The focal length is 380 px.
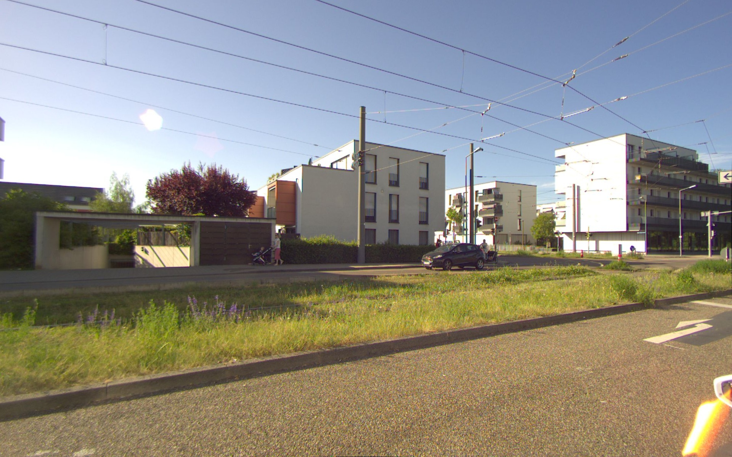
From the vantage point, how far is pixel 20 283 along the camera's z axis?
38.4ft

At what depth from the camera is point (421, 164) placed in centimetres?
3300

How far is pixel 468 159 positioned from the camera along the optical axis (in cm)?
3376

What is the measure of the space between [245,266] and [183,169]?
12.4 m

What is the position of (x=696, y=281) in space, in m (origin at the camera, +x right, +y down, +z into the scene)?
(8.91, 1.31, 10.21)

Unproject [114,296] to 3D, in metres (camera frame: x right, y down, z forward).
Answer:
(-6.01, 1.47, 8.87)

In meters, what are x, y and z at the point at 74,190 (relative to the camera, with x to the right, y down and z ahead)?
(-46.92, -6.19, 59.92)

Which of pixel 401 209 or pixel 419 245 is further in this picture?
pixel 401 209

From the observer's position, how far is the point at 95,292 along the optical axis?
985 centimetres

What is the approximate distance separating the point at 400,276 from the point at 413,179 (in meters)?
19.4

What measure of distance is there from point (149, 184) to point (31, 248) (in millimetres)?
13860

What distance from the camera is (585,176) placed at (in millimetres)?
57609

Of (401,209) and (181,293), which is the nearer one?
(181,293)

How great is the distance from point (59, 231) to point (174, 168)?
1183 cm

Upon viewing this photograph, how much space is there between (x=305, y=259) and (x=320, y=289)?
13137 mm

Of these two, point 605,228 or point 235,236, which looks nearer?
point 235,236

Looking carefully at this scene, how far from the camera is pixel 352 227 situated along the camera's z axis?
29020 mm

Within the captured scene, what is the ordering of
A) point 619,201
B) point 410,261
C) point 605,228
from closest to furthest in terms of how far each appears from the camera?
point 410,261, point 619,201, point 605,228

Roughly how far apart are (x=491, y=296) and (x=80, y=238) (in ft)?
91.4

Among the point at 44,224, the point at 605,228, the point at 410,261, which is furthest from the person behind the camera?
the point at 605,228

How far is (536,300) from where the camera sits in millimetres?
7850

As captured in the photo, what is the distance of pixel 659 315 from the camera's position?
23.1 ft

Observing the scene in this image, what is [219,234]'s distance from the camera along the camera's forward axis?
813 inches
